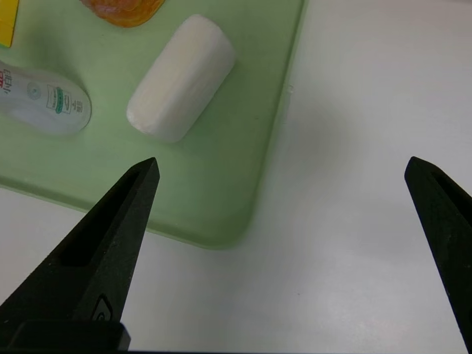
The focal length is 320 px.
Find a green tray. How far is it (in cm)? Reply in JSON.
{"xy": [58, 169], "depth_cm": 28.6}
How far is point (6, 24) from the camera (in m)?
0.287
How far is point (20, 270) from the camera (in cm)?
29.4
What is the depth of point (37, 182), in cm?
28.9
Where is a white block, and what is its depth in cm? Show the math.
Pixel: (189, 70)
Endpoints: (146, 133), (218, 27)
Span in the image = sqrt((218 - 146)**2 + (133 - 27)**2) = 128 px
Real span ~ 8.3 cm
Distance from the camera = focal length * real span / span in the image = 320 * 8.3 / 128 = 20.8 cm
